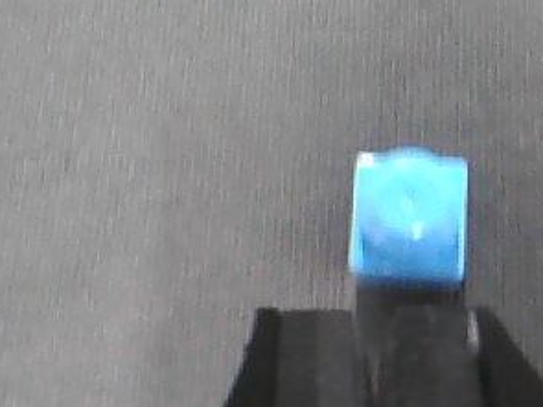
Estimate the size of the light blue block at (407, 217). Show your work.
Physical size ≈ 3.8 cm
Edge pixels: (405, 284), (411, 148)
Size in the image = √((411 - 405)² + (284 - 148)²) = 136 px
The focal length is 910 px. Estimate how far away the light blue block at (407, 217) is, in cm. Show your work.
Depth = focal length · physical size / size in the image = 910 · 3.8 / 136 = 25.4 cm
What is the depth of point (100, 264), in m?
0.282
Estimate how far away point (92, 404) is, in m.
0.271
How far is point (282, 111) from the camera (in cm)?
29.4
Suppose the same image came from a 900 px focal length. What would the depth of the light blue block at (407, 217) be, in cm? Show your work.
Depth = focal length · physical size / size in the image = 900 · 3.8 / 136 = 25.1 cm
